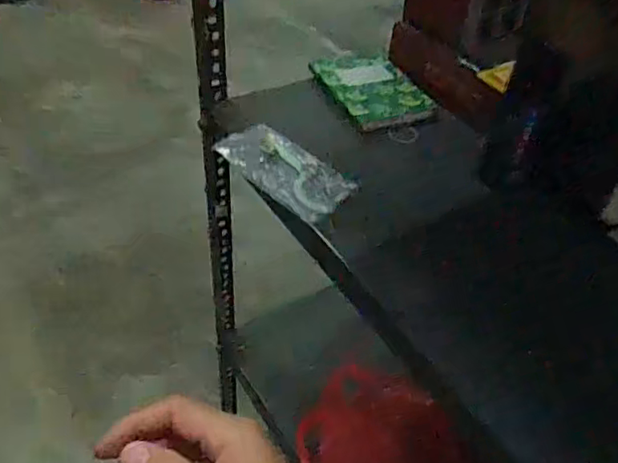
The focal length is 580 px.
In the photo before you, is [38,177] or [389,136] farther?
[38,177]

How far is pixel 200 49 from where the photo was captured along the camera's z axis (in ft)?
2.072

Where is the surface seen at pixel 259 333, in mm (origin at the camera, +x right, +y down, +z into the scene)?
(-81, 167, 947)

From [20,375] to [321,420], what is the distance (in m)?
1.134

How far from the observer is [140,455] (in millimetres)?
314

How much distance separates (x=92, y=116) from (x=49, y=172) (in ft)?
1.243

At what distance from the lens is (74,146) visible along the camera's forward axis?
2691mm

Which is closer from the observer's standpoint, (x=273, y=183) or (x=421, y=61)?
(x=273, y=183)

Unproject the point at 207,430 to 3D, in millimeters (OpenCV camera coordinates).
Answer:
(-57, 111, 324)

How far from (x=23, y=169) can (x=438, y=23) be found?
2232mm

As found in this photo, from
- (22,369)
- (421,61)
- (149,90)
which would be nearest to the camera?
(421,61)

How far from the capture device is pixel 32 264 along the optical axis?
2.049 meters

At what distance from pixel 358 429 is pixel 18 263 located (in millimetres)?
1681

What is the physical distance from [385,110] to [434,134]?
0.219 ft

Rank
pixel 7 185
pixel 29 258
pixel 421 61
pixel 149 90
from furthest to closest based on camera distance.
pixel 149 90 → pixel 7 185 → pixel 29 258 → pixel 421 61

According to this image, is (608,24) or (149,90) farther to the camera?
(149,90)

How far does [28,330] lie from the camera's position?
66.31 inches

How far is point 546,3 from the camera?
67.0 cm

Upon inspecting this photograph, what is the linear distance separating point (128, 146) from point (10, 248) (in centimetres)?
84.6

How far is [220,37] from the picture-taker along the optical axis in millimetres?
635

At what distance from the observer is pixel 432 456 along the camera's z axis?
0.721 meters

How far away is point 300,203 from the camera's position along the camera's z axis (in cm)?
56.3

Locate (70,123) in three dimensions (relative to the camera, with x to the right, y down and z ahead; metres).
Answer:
(-1.098, -0.498, 2.693)
